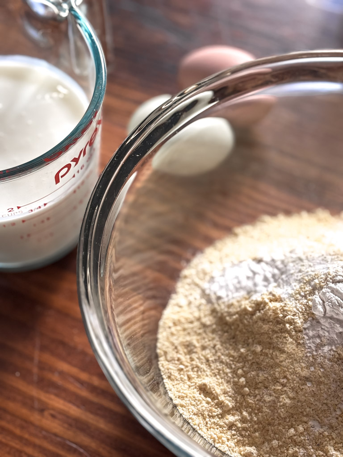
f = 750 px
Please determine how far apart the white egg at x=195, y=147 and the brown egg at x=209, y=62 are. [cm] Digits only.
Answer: 6.7
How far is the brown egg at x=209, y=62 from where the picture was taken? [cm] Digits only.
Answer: 51.5
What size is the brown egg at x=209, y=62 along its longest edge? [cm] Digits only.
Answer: 5.0
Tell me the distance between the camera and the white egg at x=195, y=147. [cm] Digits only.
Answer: 48.9
